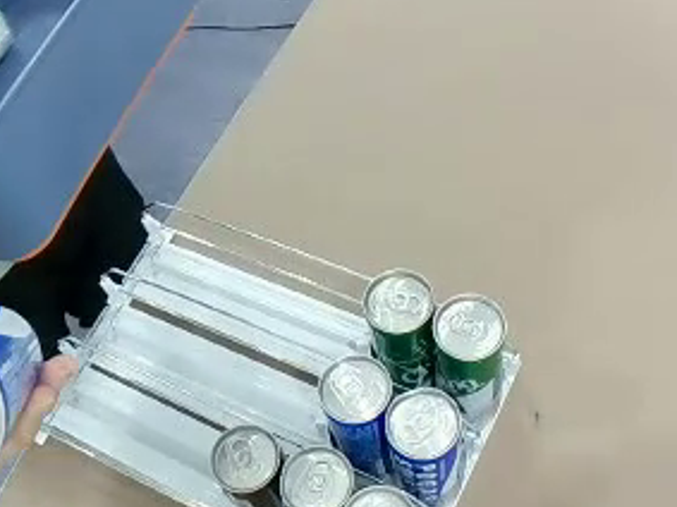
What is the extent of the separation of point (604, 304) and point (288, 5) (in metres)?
1.770

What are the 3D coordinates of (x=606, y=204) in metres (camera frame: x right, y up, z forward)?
(0.257, 0.052, 0.803)

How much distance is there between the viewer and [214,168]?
2.884ft

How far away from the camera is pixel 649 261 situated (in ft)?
2.512

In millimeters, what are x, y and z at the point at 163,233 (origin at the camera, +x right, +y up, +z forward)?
(-172, 22, 840)

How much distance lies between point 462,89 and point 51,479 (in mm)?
566

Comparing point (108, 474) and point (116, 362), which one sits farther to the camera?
point (116, 362)

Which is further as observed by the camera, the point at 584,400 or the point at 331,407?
the point at 584,400

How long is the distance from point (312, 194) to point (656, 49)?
1.380ft

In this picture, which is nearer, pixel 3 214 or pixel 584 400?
pixel 3 214

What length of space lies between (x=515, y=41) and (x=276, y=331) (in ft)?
1.394

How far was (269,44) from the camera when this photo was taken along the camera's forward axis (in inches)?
89.88

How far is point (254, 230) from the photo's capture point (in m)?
0.834

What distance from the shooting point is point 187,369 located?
2.490ft

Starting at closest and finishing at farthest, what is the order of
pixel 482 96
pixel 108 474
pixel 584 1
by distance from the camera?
pixel 108 474, pixel 482 96, pixel 584 1

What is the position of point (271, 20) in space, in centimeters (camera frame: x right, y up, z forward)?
(-17.5, 64.2, 230.2)

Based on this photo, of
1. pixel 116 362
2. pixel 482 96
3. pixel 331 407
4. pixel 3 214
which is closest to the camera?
pixel 3 214

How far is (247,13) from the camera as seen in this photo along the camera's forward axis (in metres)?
2.325

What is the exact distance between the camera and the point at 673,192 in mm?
802

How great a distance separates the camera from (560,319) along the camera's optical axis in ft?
2.449

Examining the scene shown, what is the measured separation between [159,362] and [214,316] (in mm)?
66

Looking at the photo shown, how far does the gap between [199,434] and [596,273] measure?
38.5 cm

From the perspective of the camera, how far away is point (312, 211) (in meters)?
0.835
